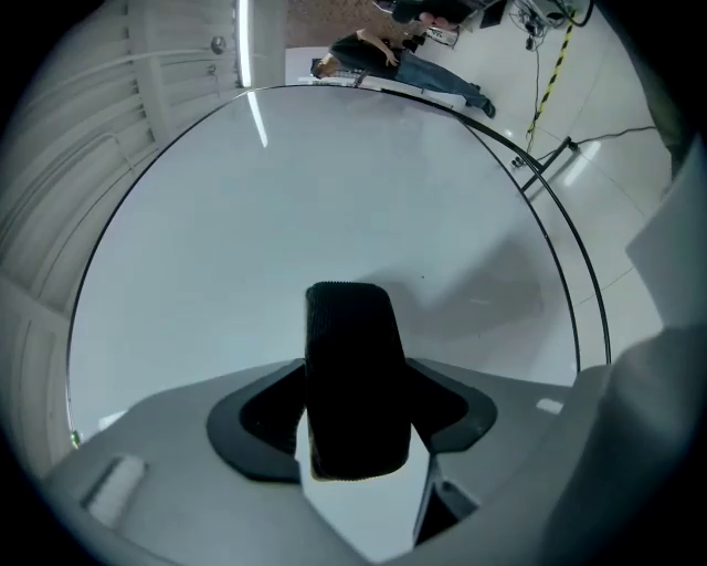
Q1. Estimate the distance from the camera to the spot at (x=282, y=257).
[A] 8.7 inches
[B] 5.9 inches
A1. [B] 5.9 inches

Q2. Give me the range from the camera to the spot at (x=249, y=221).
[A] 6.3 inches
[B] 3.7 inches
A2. [A] 6.3 inches

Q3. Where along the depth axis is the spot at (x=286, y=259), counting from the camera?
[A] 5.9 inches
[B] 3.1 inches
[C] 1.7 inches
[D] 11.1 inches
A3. [A] 5.9 inches

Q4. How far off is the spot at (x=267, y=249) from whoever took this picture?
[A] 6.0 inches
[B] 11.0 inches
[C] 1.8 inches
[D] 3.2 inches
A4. [A] 6.0 inches

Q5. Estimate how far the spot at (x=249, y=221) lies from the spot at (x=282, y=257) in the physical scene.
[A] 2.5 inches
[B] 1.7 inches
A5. [A] 2.5 inches

